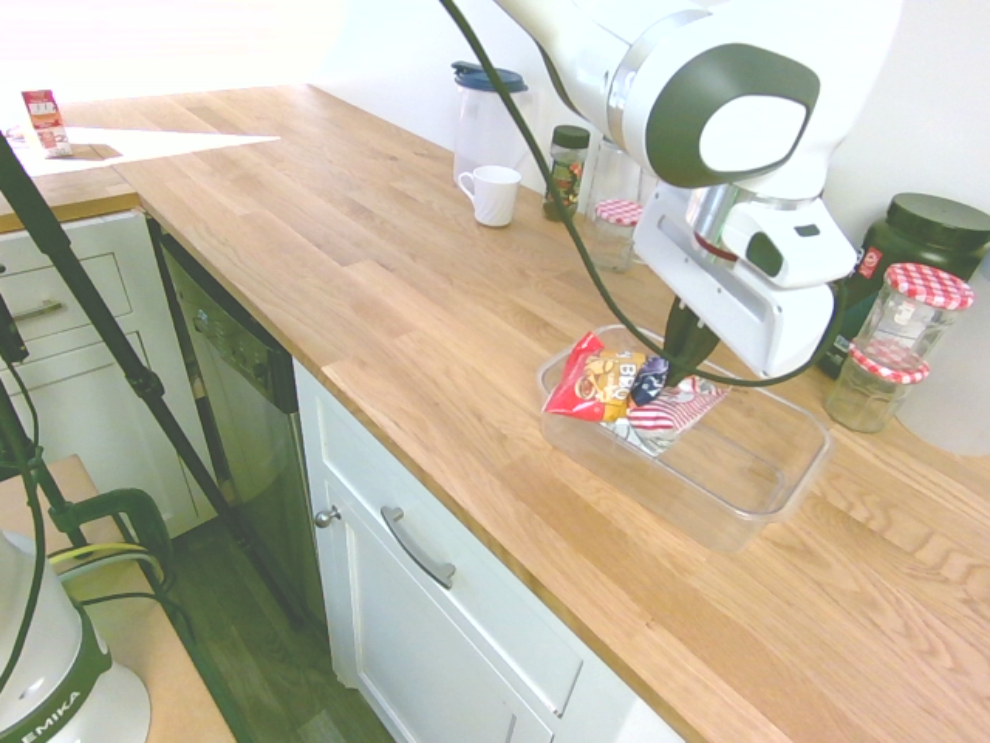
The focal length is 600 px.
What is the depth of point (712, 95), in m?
0.32
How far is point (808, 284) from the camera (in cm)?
40.7
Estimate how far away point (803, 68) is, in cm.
33.4
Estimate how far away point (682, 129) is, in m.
0.34
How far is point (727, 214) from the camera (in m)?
0.43
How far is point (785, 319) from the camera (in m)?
0.42
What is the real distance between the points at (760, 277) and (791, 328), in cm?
4.2
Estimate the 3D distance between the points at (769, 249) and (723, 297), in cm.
7.3
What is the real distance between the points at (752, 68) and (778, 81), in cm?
1.7
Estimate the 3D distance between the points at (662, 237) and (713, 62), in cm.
22.0
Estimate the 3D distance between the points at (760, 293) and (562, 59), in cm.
22.0
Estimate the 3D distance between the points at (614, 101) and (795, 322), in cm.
19.6
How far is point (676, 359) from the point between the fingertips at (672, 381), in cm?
3.7
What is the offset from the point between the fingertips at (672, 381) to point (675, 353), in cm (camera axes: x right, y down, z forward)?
-0.6, -2.7, -2.8
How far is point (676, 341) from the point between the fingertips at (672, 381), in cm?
5.2
